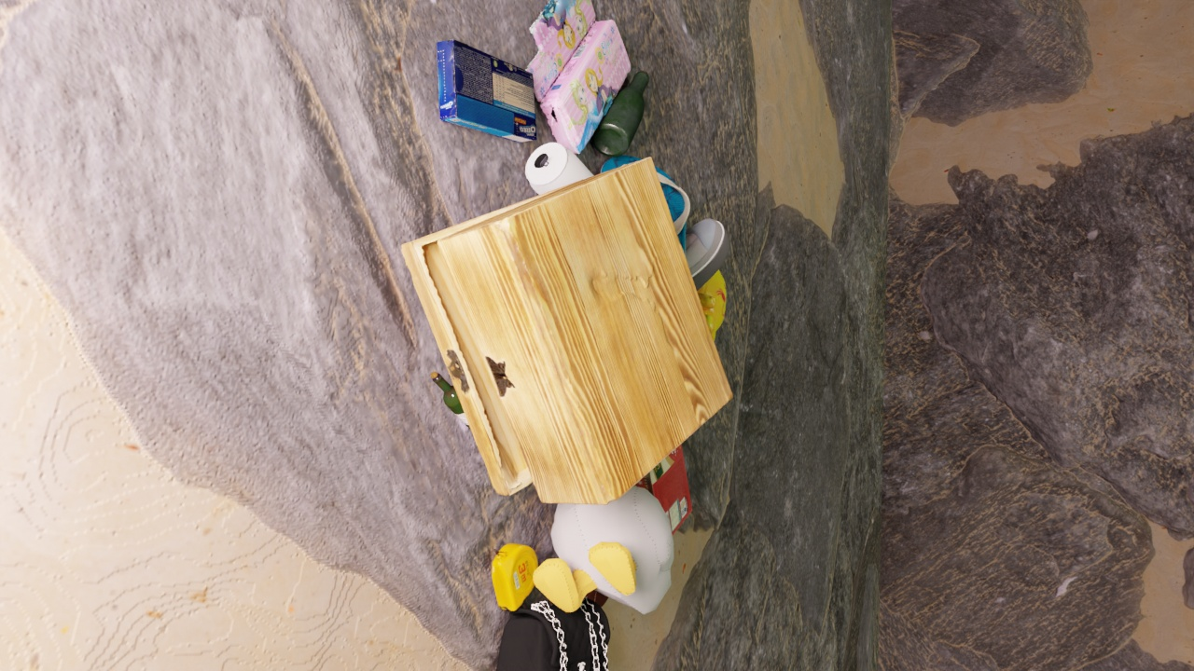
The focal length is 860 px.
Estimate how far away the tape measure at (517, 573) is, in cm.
95.4
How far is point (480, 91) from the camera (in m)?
0.933
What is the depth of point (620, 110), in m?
1.184
